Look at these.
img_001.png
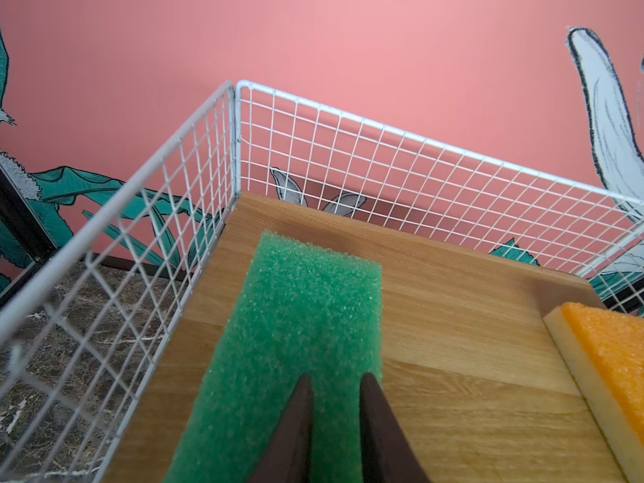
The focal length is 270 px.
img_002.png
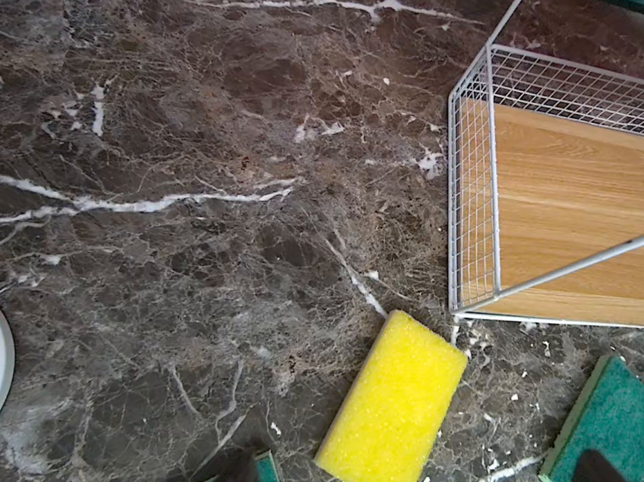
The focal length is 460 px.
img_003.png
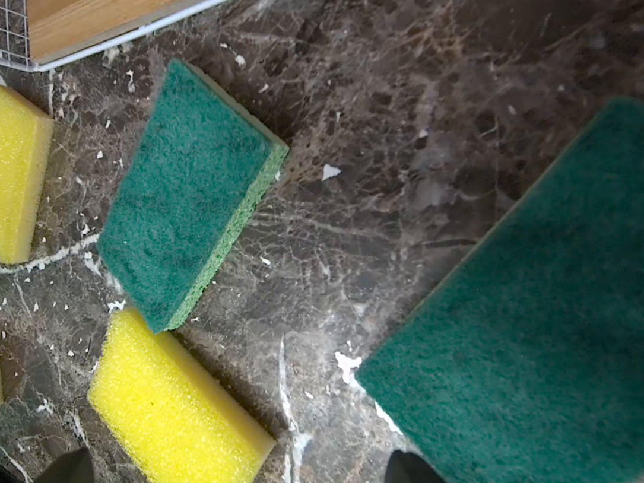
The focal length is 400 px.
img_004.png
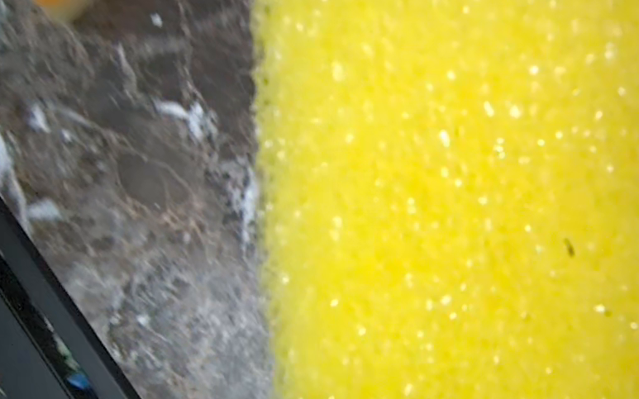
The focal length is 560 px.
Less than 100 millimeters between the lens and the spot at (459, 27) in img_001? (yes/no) no
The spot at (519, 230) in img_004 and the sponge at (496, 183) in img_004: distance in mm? roughly 7 millimeters
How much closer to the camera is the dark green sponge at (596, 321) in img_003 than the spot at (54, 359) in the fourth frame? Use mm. 150 millimeters
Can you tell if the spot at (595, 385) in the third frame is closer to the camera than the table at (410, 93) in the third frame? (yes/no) yes
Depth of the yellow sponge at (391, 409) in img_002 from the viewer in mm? roughly 341 millimeters
